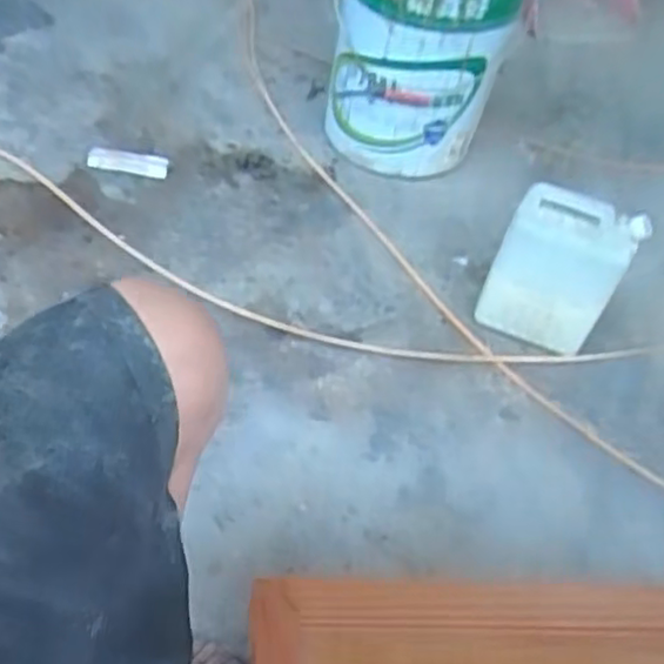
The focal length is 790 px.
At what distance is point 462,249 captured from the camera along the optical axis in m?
1.308

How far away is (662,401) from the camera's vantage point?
3.726ft

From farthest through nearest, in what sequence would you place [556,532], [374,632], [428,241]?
[428,241] > [556,532] > [374,632]

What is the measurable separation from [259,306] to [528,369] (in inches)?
15.54

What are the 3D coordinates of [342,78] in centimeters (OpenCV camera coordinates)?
(1.2, -40.4, 134.6)

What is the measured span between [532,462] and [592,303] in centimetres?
22.7

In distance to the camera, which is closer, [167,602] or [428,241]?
[167,602]

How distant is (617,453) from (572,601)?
47.2cm

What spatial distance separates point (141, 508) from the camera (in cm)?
41.8

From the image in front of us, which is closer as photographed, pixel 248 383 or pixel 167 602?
pixel 167 602

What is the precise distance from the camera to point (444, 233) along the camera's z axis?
132.1 centimetres

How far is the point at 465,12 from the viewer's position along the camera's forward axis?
119.5 cm

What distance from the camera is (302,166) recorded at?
1.397 m

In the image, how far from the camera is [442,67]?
1264mm

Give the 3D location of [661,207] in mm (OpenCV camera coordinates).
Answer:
(547, -201, 1438)

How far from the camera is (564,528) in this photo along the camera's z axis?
0.982m

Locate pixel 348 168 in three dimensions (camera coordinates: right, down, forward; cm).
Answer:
(2.3, -27.2, 139.4)

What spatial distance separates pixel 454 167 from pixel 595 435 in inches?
21.59

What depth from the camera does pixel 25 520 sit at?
0.367 m

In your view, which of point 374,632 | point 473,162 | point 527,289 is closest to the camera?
point 374,632

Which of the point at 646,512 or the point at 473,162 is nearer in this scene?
the point at 646,512

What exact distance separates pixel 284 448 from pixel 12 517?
2.144 ft

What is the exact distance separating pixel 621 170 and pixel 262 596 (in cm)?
114.7
